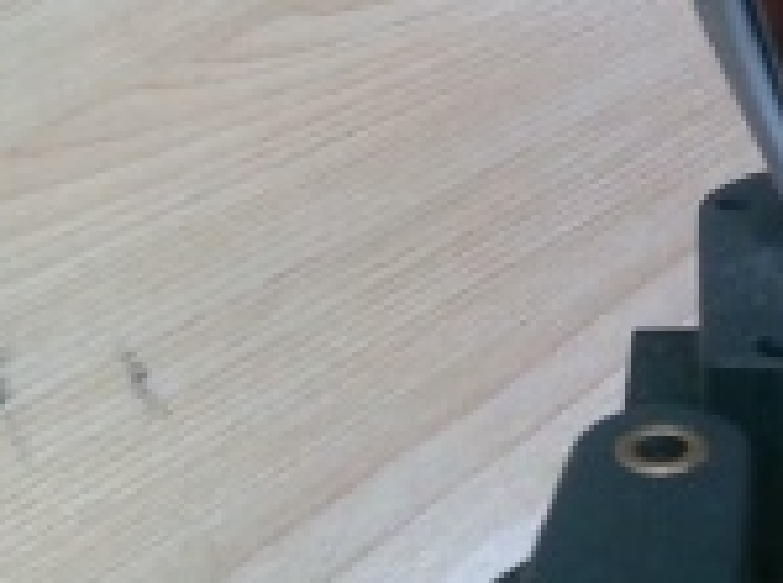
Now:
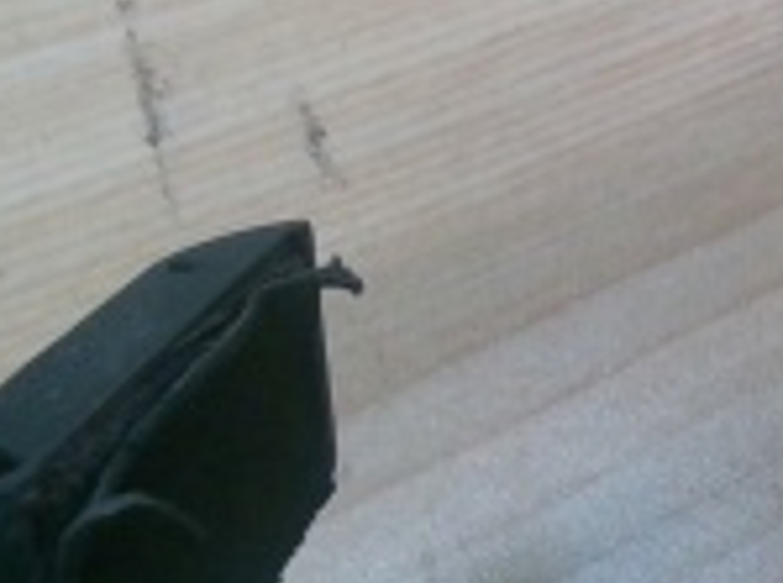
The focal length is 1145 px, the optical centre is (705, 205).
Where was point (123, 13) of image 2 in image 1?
out of view
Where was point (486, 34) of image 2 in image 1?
[271, 272]
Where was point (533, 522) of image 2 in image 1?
out of view
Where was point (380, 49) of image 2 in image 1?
[185, 297]
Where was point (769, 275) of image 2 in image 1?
[512, 435]
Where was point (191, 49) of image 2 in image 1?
[24, 319]
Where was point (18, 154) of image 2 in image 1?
out of view
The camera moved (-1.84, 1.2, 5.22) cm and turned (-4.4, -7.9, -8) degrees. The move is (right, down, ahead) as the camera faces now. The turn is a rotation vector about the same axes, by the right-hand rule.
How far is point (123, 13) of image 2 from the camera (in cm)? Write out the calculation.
Same point in image 1: out of view, so can't triangulate
Depth ≈ 17.4 cm
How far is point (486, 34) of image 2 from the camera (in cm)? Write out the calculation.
Same point in image 1: (271, 272)
Lens distortion: small
With the camera's turn undone = (271, 272) rotated by (4.4, 7.9, 8) degrees = (444, 135)
Parallax in y = 135 - 34 = 101 px
Pixels from centre = 135 - 205 = -70 px
Depth = (focal length × move down - pixels from centre × move ahead) / parallax = (1145 × 1.2 - (-70) × 5.22) / 101 = (1374 - (-365.4)) / 101 = 1739.4 / 101 = 17.2 cm
